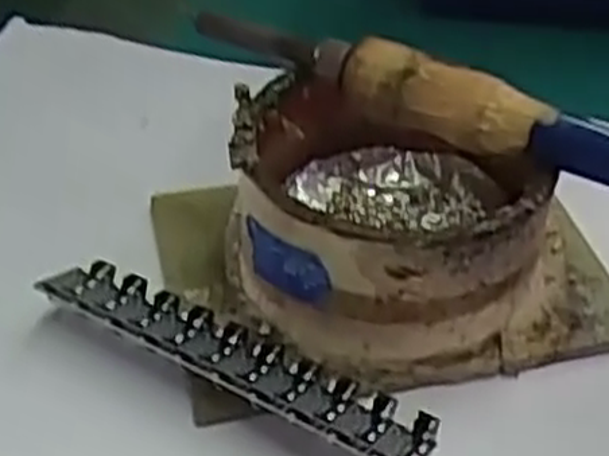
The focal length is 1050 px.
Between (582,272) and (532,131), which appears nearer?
(532,131)

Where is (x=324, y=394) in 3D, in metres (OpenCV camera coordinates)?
(0.005, 0.040, 0.254)

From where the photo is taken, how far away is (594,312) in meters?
0.285

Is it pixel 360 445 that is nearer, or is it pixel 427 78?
pixel 360 445

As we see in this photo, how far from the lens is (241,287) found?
29.0cm

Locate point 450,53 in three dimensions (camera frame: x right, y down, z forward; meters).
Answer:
(0.061, -0.073, 0.437)

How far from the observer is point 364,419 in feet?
0.812

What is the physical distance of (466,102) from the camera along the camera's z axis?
263mm

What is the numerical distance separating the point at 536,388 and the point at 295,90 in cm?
10.4

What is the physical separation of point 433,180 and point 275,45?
0.064 m

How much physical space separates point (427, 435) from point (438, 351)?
27 mm

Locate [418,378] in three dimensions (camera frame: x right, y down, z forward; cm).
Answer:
(2.9, 3.9, 26.8)

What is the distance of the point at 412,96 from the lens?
0.271 metres

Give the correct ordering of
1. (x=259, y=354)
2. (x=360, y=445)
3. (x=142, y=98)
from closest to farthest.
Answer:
(x=360, y=445)
(x=259, y=354)
(x=142, y=98)

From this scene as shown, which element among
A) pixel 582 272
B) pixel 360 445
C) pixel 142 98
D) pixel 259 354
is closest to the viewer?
pixel 360 445

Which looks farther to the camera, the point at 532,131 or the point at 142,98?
the point at 142,98

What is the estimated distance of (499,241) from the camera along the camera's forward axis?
25.1 centimetres

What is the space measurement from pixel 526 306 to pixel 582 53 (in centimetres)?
17.8

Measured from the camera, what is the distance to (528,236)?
0.844 ft

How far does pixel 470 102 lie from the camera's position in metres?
0.263

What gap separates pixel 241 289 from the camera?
0.950ft

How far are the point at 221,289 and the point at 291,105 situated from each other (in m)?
0.055

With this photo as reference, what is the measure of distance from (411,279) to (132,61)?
16.8 cm
